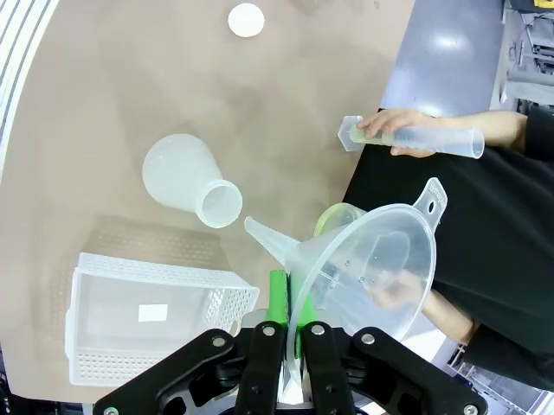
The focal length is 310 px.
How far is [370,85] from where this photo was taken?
0.572 meters

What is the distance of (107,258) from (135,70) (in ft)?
0.873

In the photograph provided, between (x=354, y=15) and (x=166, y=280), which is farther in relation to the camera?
(x=354, y=15)

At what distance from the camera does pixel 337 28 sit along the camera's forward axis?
0.490 metres

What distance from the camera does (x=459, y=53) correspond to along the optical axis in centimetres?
223.7

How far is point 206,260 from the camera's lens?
51.1 centimetres

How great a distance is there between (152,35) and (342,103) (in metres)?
0.353

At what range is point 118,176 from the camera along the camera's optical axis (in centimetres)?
38.8

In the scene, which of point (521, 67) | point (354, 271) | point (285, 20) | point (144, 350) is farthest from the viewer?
point (521, 67)

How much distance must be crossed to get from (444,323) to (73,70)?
77.4 cm

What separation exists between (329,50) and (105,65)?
0.368m

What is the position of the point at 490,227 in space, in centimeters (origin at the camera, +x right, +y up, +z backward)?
(37.0, -2.7, -46.2)

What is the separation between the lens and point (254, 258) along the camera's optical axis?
1.855ft

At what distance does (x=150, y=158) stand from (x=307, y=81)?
0.288 metres

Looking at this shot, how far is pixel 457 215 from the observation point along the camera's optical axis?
20.03 inches

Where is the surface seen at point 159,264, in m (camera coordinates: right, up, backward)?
(-0.186, -0.081, -0.464)

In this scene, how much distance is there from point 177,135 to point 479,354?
2.215ft

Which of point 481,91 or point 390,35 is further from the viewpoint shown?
point 481,91

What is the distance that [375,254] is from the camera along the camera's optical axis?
0.550ft

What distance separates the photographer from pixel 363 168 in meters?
0.639

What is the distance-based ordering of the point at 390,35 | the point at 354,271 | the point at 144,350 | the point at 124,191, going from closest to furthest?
1. the point at 354,271
2. the point at 124,191
3. the point at 144,350
4. the point at 390,35

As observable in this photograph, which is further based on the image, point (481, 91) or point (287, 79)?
point (481, 91)

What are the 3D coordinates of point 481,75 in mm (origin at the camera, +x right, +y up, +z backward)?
(2106, 1421, -2557)
